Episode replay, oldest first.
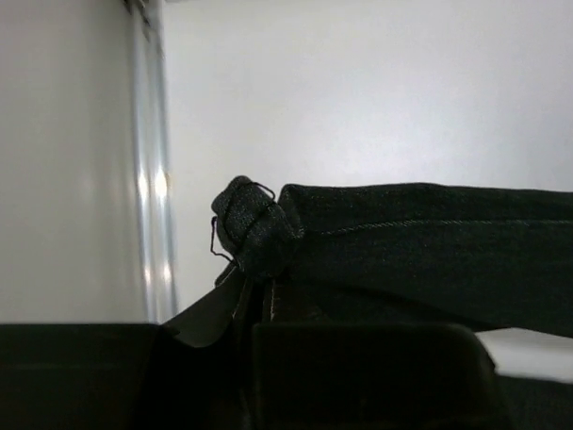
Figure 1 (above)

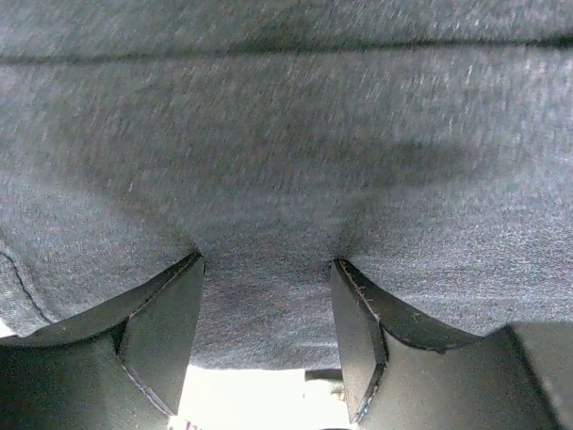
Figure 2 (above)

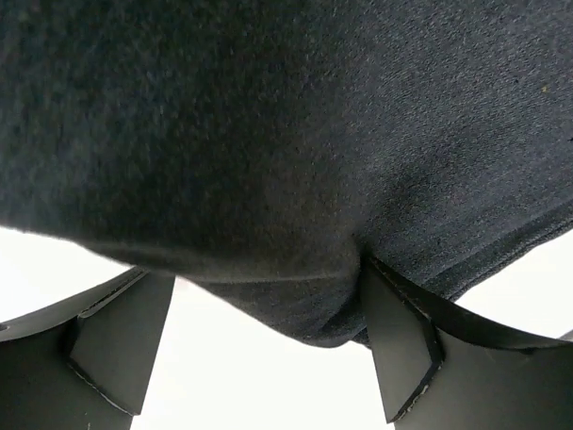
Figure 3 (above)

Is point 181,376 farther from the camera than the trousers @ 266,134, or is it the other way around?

point 181,376

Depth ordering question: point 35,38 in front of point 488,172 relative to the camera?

yes

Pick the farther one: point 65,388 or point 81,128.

point 81,128

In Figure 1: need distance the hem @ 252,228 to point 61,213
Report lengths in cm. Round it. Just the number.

28

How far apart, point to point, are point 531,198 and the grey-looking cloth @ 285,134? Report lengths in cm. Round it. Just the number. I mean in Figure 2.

7

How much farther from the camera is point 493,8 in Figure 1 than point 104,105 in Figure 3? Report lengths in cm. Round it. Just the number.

28

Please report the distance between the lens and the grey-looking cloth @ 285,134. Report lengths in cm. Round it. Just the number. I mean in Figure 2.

9

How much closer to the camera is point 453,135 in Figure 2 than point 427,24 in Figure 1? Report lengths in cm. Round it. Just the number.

30

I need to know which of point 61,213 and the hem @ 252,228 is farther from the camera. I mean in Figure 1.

point 61,213

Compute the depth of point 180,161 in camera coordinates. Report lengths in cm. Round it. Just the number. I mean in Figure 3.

11

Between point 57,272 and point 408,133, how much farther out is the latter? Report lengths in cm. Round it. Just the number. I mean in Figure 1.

6

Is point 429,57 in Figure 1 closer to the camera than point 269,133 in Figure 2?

no

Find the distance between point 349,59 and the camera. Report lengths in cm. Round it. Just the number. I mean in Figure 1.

39

